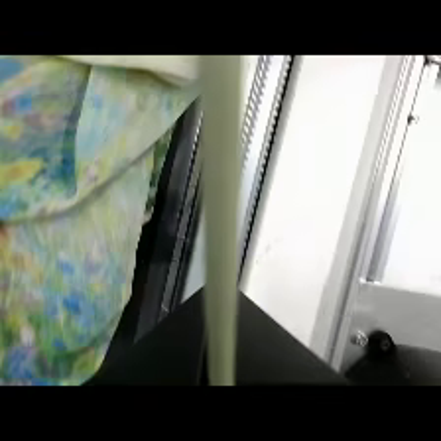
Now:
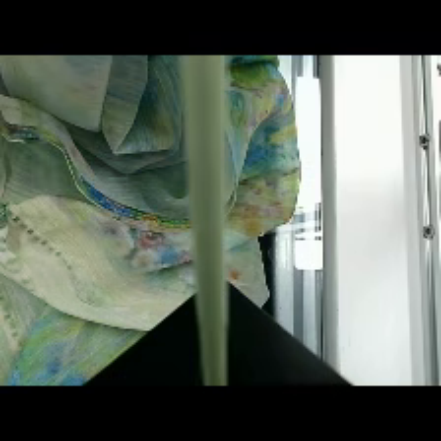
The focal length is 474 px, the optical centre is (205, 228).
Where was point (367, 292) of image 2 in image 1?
[329, 82]
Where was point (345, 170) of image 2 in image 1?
out of view
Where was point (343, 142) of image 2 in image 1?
out of view
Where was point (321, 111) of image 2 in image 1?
out of view
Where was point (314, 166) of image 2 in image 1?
out of view
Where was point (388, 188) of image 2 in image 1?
out of view
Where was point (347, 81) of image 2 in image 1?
out of view
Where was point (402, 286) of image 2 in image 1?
[370, 87]
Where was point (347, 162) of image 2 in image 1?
out of view
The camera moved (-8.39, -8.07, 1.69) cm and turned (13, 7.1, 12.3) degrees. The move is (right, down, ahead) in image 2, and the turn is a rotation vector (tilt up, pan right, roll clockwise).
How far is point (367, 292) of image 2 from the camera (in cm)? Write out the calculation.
In image 1: (329, 82)
Lens distortion: small
Without the rotation = (329, 82) rotated by (-13, -7.1, -12.3) degrees = (244, 180)
Shift in x = 244 - 367 = -123 px
Pixels from centre = 244 - 205 = 39 px
Depth = (focal length · move right - pixels from centre · move ahead) / shift = (474 · (-8.39) - 39 · 1.69) / (-123) = (-3976.86 - 65.91) / (-123) = -4042.77 / (-123) = 32.9 cm
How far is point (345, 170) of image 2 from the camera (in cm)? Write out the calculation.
In image 1: out of view, so can't triangulate
Depth ≈ 33.6 cm
